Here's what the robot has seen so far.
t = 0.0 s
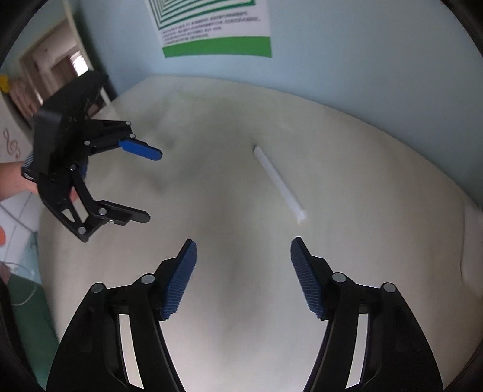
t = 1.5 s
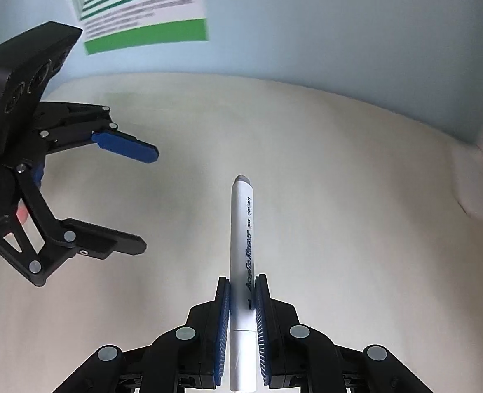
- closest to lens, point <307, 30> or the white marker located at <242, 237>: the white marker located at <242, 237>
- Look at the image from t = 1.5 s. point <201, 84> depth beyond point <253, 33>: 92mm
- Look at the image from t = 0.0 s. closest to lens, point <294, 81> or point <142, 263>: point <142, 263>
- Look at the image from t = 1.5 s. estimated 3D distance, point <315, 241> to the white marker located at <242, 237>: 145mm
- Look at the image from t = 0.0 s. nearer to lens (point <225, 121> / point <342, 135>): point <342, 135>
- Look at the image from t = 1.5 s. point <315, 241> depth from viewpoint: 255mm
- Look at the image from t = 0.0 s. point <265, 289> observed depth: 171mm
